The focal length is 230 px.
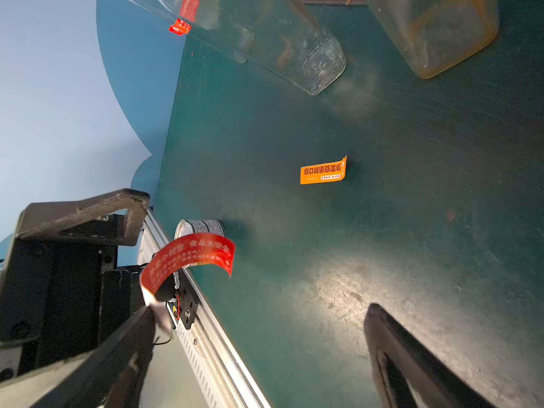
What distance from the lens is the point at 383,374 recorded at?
8.9 cm

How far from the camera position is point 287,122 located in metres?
0.32

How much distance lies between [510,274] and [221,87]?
0.46m

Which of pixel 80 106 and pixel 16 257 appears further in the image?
pixel 80 106

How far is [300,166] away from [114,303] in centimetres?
23.4

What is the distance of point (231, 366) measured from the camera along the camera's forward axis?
0.38 meters

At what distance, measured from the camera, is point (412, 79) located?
0.22 meters

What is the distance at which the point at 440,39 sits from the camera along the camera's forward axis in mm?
172

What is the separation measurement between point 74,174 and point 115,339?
0.74 m

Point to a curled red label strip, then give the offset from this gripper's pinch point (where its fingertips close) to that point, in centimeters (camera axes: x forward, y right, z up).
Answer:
(188, 261), offset (2.4, -3.8, 1.8)

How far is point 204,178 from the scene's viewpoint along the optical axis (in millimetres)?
477

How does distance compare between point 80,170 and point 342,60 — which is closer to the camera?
point 342,60

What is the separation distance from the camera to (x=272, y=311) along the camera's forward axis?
12.74 inches

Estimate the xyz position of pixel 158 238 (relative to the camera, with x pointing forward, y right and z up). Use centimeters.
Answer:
(64.7, -33.2, -9.3)

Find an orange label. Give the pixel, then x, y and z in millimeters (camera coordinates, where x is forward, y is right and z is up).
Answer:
(324, 170), at (272, 60, 37)

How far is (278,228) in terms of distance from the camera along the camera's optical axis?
322 millimetres

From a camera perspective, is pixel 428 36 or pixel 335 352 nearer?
pixel 428 36

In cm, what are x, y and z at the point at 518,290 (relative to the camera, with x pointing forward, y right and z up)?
(17.0, 16.4, -5.4)

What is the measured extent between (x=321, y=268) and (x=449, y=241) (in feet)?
0.40
